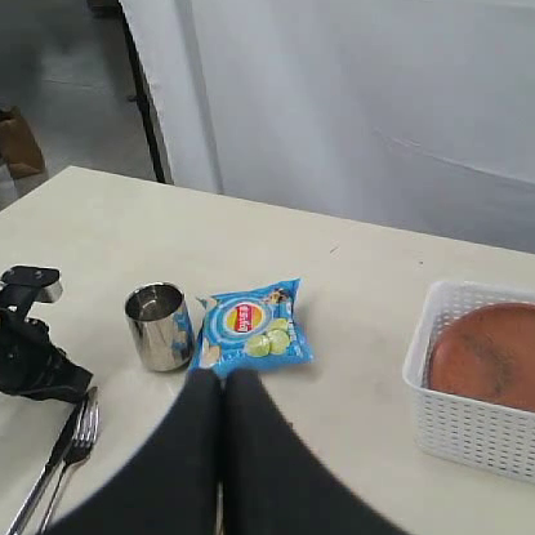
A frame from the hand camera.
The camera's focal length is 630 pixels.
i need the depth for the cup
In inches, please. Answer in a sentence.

It's about 27.9 inches away.

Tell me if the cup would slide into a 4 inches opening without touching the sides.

Yes

